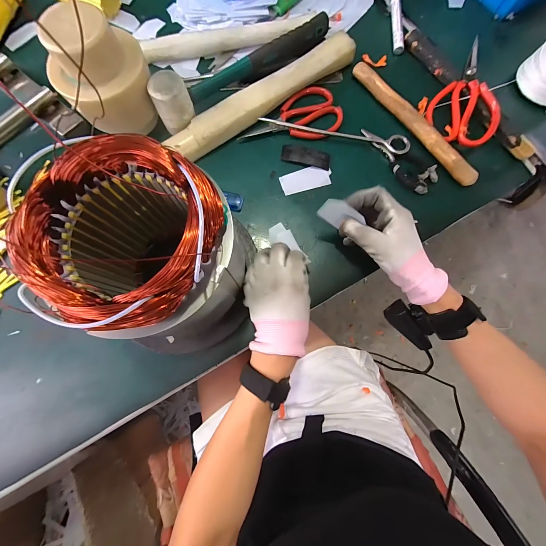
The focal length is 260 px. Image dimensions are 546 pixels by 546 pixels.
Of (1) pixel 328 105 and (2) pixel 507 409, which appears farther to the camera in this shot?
(1) pixel 328 105

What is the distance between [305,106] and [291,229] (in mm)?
196

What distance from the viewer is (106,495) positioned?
571mm

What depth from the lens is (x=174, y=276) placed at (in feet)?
0.59

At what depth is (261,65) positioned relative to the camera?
0.38 metres

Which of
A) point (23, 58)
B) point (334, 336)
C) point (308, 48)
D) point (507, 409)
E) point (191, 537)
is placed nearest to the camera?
point (191, 537)

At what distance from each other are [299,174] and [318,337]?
33.3 centimetres

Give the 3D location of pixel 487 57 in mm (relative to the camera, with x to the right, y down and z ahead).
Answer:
(351, -352, 422)

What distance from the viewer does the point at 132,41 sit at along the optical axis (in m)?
0.31

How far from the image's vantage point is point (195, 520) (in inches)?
9.99

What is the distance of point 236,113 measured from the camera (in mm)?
365

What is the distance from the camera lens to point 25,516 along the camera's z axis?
2.294 ft

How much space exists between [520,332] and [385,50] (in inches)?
58.76

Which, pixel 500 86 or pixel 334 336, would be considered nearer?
pixel 500 86

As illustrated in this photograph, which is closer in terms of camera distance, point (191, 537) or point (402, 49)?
point (191, 537)

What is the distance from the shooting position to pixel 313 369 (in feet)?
1.59

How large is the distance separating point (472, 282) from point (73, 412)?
53.96 inches

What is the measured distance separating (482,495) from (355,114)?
0.59 meters

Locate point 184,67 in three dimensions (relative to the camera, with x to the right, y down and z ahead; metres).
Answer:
(-0.143, -0.333, 0.418)

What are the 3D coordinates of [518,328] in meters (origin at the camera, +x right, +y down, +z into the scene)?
(1.198, 0.269, 1.260)

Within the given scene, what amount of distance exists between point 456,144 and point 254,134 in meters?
0.30

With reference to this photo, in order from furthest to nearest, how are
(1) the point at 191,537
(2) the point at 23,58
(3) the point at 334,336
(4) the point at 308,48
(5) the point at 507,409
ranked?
1. (3) the point at 334,336
2. (2) the point at 23,58
3. (4) the point at 308,48
4. (5) the point at 507,409
5. (1) the point at 191,537

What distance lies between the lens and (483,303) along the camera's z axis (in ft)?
3.73
